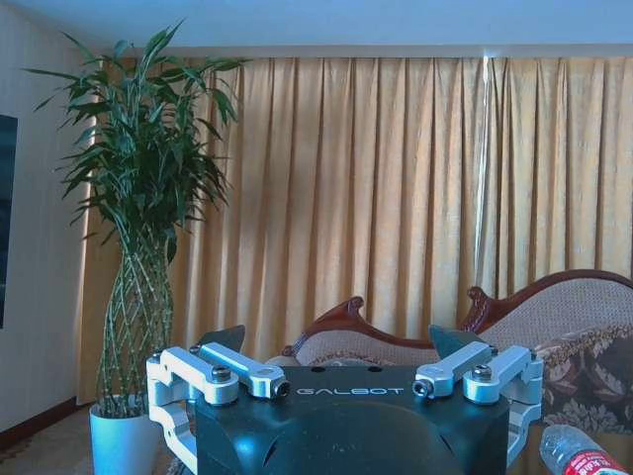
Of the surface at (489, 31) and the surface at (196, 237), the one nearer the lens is the surface at (489, 31).
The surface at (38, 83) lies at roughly 2.15 m from the camera.
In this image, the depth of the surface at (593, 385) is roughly 1.45 m.
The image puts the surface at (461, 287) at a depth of 2.30 m.
